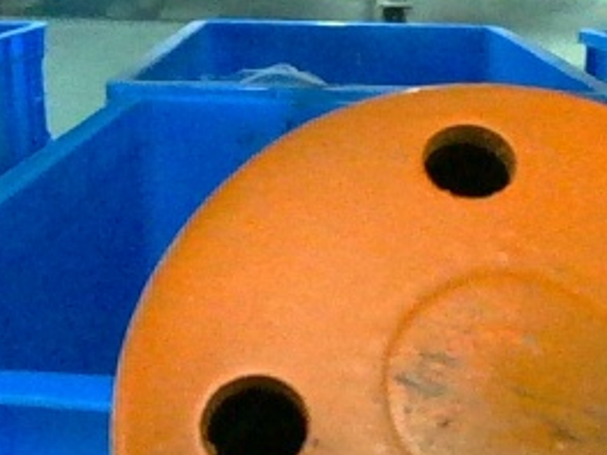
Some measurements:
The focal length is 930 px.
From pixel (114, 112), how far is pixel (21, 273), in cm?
Approximately 19.8 centimeters
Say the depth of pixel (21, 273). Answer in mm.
Approximately 395 millimeters
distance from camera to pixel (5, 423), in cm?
Approximately 21.6 centimeters
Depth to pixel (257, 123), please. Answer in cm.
Approximately 62.7 centimeters
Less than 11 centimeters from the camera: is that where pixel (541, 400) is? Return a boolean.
True
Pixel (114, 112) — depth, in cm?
Approximately 57.2 centimeters
